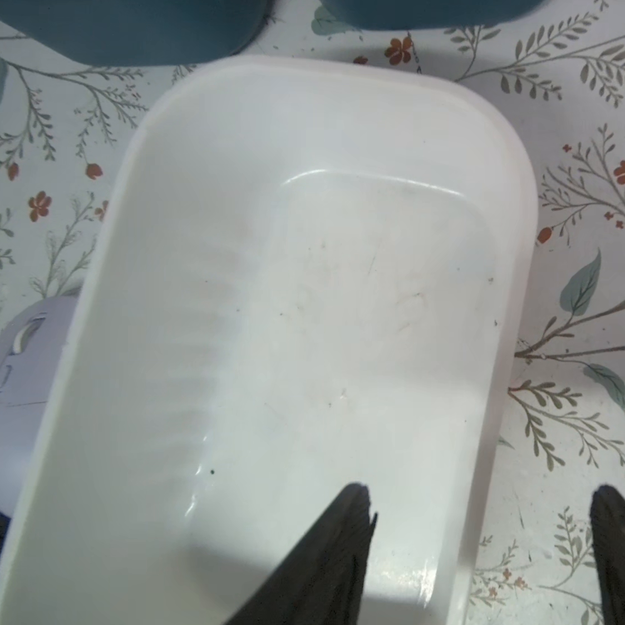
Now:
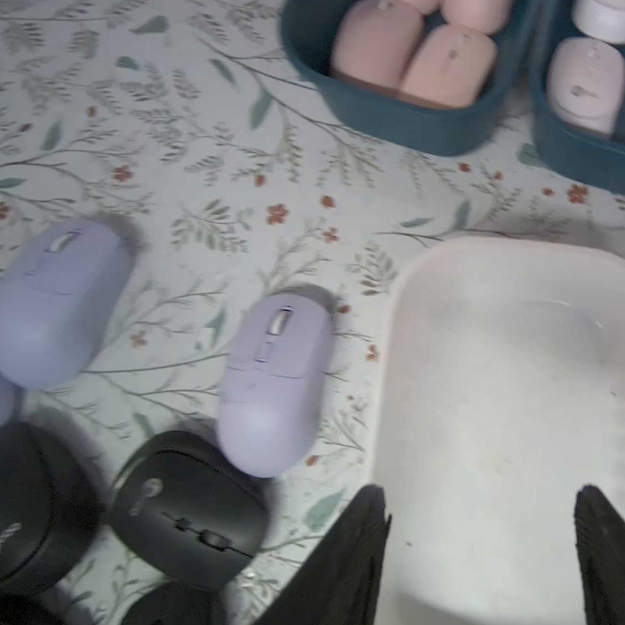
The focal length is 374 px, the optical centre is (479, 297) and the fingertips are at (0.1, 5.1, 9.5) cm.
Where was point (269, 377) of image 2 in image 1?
[7, 409]
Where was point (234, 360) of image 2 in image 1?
out of view
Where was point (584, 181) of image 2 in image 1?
[403, 27]
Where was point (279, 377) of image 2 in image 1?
[19, 406]
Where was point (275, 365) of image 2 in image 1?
[13, 393]
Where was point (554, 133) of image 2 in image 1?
out of view
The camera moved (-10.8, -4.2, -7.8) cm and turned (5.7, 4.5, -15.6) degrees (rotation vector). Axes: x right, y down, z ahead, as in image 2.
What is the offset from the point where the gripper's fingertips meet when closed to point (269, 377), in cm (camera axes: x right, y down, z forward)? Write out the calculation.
Match in image 1: (7, 409)
Lens distortion: small
Without the rotation = (7, 409) rotated by (-5.7, -4.5, 15.6) degrees = (-109, 310)
Disparity in x = -109 - 269 = -378 px
Pixels from centre = -109 - 479 = -588 px
Depth = (focal length * move right - pixels from centre * move ahead) / disparity = (374 * (-10.8) - (-588) * (-7.8)) / (-378) = (-4039.2 - 4586.4) / (-378) = -8625.6 / (-378) = 22.8 cm
Right of the camera ≈ -12.8 cm
Down from the camera ≈ 4.5 cm
From the fingertips = (right, down, depth) - fingertips = (-12.8, 4.5, 22.8) - (0.1, 5.1, 9.5) = (-12.9, -0.6, 13.3) cm
If I closed now, would that point be between the fingertips? no
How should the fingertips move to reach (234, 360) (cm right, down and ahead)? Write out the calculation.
Match in image 1: out of view, so can't triangulate
Estimated depth ≈ 23.5 cm
Right of the camera ≈ -15.4 cm
Down from the camera ≈ 3.7 cm
From the fingertips = (right, down, depth) - fingertips = (-15.4, 3.7, 23.5) - (0.1, 5.1, 9.5) = (-15.5, -1.4, 14.0) cm
If I closed now, would that point be between the fingertips? no
